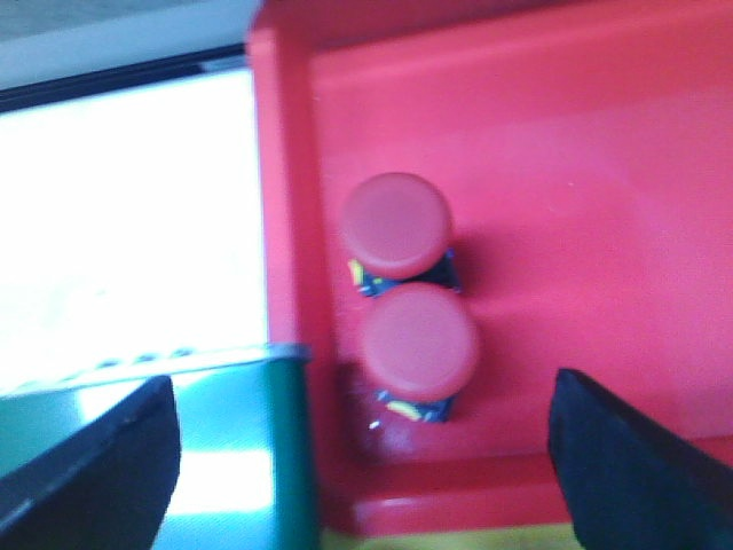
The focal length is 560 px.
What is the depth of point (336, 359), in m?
0.25
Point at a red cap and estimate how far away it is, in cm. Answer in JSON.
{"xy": [395, 222], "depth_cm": 18.5}
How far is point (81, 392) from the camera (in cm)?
19.2
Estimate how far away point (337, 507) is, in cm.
20.8
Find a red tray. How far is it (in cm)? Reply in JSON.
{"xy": [568, 126], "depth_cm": 26.9}
